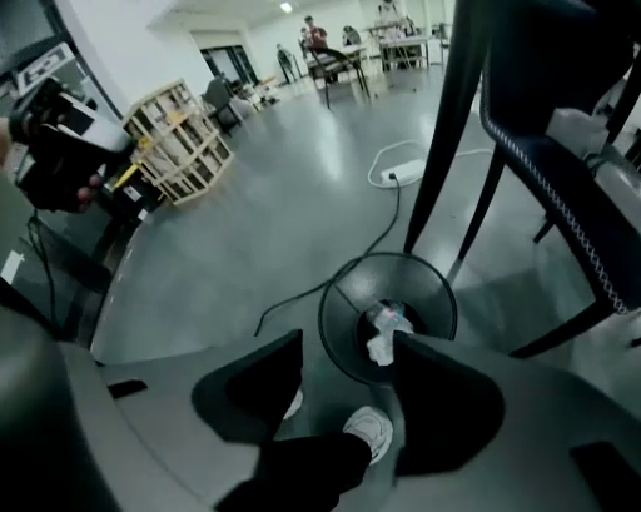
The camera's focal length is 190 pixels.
how far is it the floor at (261, 228) to the spot at (362, 401)
Round it. Spell it out.
=> Eighty-three centimetres.
Where along the depth axis is the floor at (261, 228), counting from the camera? Round it. Spell it out.
=> Ninety-four centimetres.
Which is farther out, the spot at (387, 147) or the spot at (272, 118)?
=> The spot at (272, 118).
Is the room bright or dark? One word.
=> bright
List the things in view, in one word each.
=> chairs, bin, cable, shoes, people, tables, floor, gripper, model, wall
Work out which of the spot at (358, 66) and the spot at (373, 391) is closer to the camera.
=> The spot at (373, 391).
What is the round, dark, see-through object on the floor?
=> a trash bin
